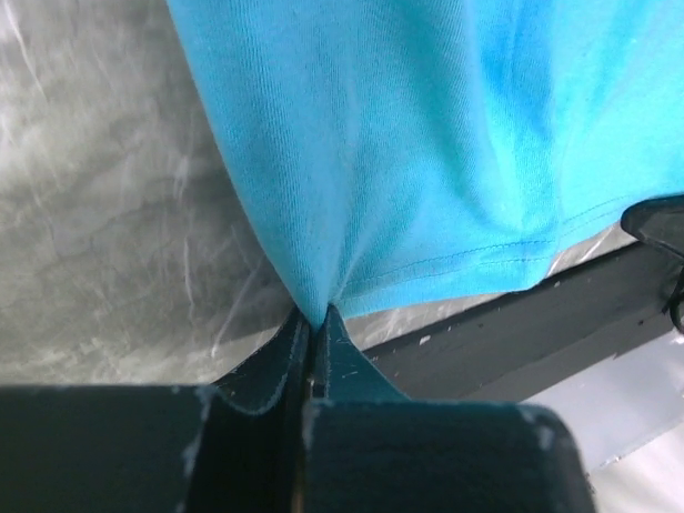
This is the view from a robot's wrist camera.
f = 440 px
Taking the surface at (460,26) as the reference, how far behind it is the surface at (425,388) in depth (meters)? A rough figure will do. From the camera, the surface at (425,388) is more distant than the surface at (460,26) by 0.12 m.
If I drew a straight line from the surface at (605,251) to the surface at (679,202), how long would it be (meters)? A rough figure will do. The direct distance between the surface at (605,251) and the surface at (679,202) works out to 0.05 m.
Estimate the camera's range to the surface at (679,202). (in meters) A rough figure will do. From the viewpoint of this photo, the surface at (679,202) is 0.19 m away.
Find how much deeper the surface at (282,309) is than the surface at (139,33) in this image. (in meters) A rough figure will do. The surface at (282,309) sits deeper in the scene than the surface at (139,33), by 0.06 m.
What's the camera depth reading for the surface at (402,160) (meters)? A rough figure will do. Seen from the camera, the surface at (402,160) lies at a depth of 0.12 m.
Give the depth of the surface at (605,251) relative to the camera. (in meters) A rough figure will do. Seen from the camera, the surface at (605,251) lies at a depth of 0.23 m.
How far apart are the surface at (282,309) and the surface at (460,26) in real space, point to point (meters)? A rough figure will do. A straight line from the surface at (282,309) to the surface at (460,26) would be 0.10 m long.
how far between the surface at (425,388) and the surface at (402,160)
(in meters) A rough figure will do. The 3D distance between the surface at (425,388) and the surface at (402,160) comes to 0.14 m.
